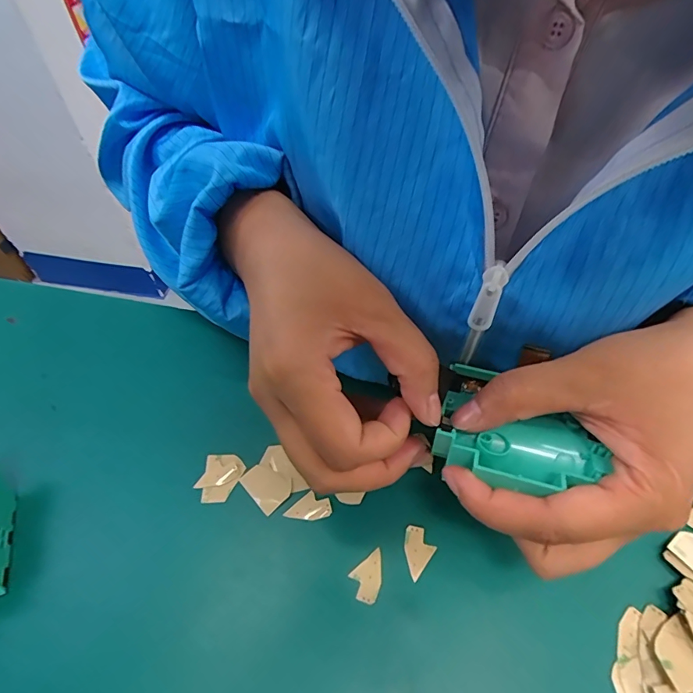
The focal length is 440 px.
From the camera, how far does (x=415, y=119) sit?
0.19 metres

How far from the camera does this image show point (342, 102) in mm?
184

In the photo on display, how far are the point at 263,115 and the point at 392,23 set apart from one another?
0.08 meters

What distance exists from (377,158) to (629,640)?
10.30 inches

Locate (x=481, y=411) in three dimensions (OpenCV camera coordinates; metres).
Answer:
(0.059, 0.029, 0.192)

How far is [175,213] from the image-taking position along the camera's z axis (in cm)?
24.6

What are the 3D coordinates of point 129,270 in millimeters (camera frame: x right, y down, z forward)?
(-599, -210, 1211)

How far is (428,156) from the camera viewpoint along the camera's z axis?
190 mm

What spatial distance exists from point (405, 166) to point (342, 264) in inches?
2.03

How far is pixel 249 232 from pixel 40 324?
0.23 metres

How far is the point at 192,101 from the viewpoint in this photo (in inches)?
10.26

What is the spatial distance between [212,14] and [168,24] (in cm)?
5.3

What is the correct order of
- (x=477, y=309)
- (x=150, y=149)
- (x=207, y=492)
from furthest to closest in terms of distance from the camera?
(x=150, y=149)
(x=207, y=492)
(x=477, y=309)

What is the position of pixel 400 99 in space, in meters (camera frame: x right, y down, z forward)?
(0.023, -0.105, 0.186)

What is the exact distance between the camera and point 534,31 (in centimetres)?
17.1

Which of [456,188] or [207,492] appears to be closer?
[456,188]

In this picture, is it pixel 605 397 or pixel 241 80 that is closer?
pixel 605 397

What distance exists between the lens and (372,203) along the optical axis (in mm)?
198

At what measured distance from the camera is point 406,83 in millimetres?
184

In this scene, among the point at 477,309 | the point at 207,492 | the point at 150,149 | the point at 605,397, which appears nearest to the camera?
the point at 605,397

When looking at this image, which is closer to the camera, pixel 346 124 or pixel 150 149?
pixel 346 124

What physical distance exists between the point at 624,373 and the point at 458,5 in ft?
0.49

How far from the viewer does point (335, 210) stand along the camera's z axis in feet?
0.67
